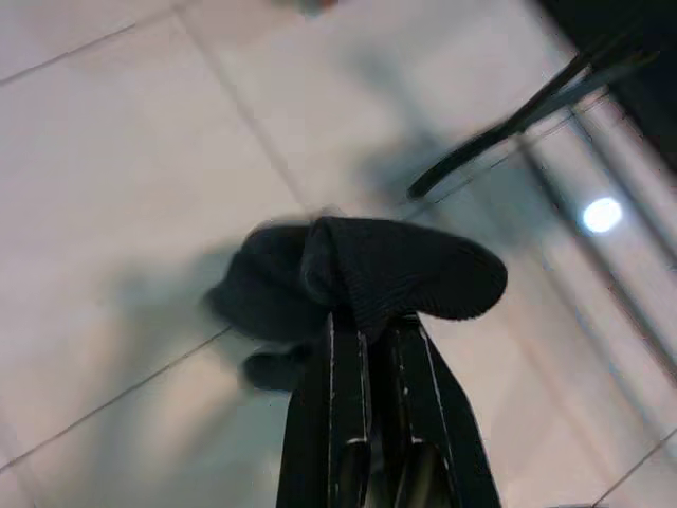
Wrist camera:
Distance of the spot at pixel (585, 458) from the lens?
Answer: 0.704 m.
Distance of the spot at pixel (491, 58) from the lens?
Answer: 0.840 m.
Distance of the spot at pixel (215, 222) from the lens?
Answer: 0.750 m.
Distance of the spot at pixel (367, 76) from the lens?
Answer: 0.811 m.
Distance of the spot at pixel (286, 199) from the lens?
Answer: 0.759 m.
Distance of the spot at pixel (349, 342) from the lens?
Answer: 0.081 m.
